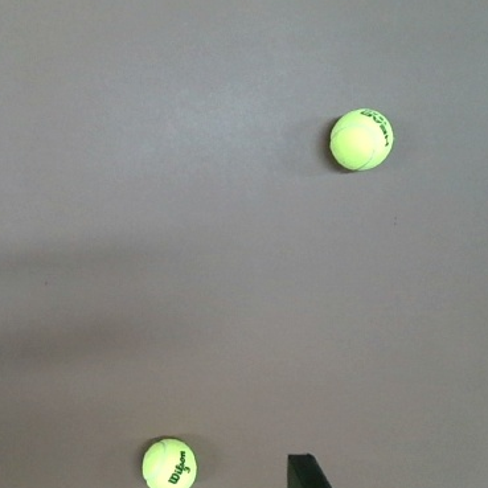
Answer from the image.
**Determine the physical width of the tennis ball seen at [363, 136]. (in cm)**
6.5

